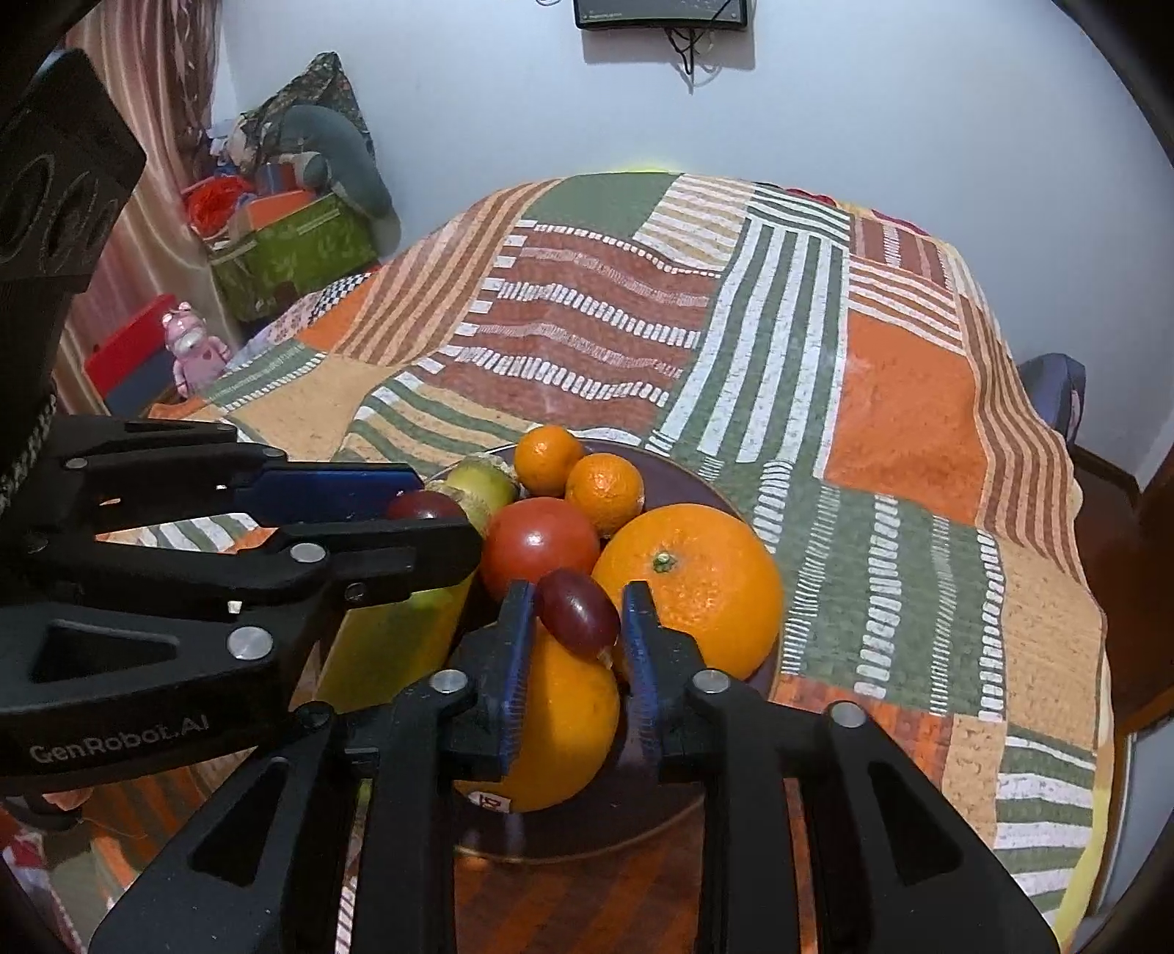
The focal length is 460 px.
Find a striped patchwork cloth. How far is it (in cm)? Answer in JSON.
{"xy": [805, 349], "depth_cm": 27.9}
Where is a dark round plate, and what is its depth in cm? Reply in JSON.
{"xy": [621, 806], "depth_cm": 11.8}
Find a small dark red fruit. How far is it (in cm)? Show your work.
Position in the image: (572, 604)
Edges: (542, 576), (611, 646)
Size in pixels = √((611 − 542)² + (646 − 576)²) = 98 px
Real size ≈ 2.7 cm
Depth = focal length × real size / size in pixels = 460 × 2.7 / 98 = 12.7 cm
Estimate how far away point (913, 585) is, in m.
0.16
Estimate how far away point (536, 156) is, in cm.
100.2
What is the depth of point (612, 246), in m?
0.34
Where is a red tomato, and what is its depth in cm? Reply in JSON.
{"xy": [540, 534], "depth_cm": 16.3}
